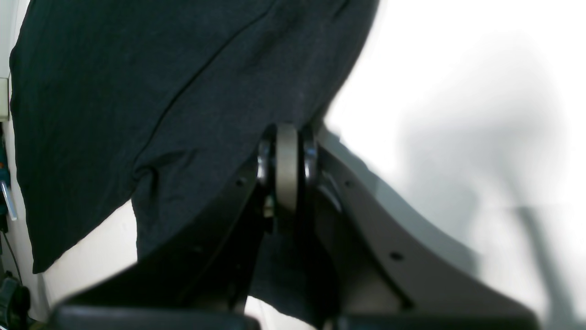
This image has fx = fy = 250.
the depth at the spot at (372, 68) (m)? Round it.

0.10 metres, roughly.

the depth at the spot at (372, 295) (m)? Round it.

0.06 metres, roughly.

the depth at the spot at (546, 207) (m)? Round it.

0.08 metres, roughly.

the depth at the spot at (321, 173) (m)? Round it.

0.09 metres, roughly.

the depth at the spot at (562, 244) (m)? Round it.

0.07 metres, roughly.

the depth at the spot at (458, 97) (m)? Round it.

0.09 metres, roughly.

